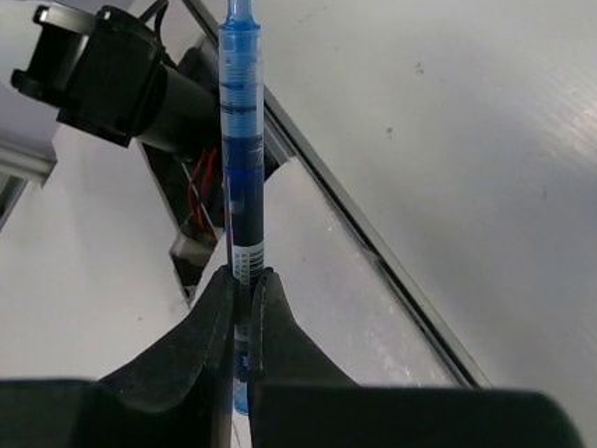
The estimated depth of pixel x=87, y=218 from the camera is 59.9 cm.
Of the pair pixel x=467, y=311 and pixel x=50, y=74, the one farther out is pixel x=50, y=74.
The actual distance between pixel x=87, y=218 and pixel x=6, y=116 is close to 20.0 cm.
For pixel x=547, y=182 versus pixel x=25, y=66, closer to the camera is pixel x=547, y=182.
